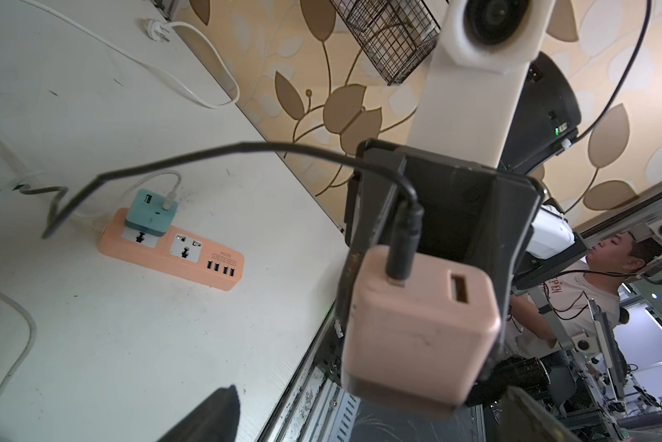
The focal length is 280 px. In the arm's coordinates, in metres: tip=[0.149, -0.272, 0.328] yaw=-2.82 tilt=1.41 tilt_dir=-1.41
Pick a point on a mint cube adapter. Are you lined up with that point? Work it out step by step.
Mint cube adapter: at (149, 214)
Going straight down, the gripper lands at: (369, 402)
Error right in the picture ≈ -0.122 m
Error up in the picture ≈ 0.225 m
Picture right, in the arm's axes = (cos(yaw), sin(yaw)) = (cos(-2.82), sin(-2.82)) = (-0.949, -0.316)
Picture up, in the arm's axes = (-sin(yaw), cos(yaw)) = (0.316, -0.949)
Move = error right × picture right + error up × picture up = -0.122 × (-0.949, -0.316) + 0.225 × (0.316, -0.949) = (0.187, -0.175) m
New position = tip + move = (0.149, -0.272) + (0.187, -0.175) = (0.336, -0.447) m
Length of the move = √(0.187² + (-0.175)²) = 0.256 m
Lined up (within 0.02 m)? 0.256 ≥ 0.02, so no
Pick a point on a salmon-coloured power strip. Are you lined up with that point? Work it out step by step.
Salmon-coloured power strip: at (168, 252)
Going straight down, the gripper lands at: (369, 402)
Error right in the picture ≈ -0.084 m
Error up in the picture ≈ 0.221 m
Picture right, in the arm's axes = (cos(yaw), sin(yaw)) = (cos(-2.82), sin(-2.82)) = (-0.949, -0.316)
Picture up, in the arm's axes = (-sin(yaw), cos(yaw)) = (0.316, -0.949)
Move = error right × picture right + error up × picture up = -0.084 × (-0.949, -0.316) + 0.221 × (0.316, -0.949) = (0.150, -0.183) m
New position = tip + move = (0.149, -0.272) + (0.150, -0.183) = (0.299, -0.455) m
Length of the move = √(0.150² + (-0.183)²) = 0.237 m
Lined up (within 0.02 m)? 0.237 ≥ 0.02, so no
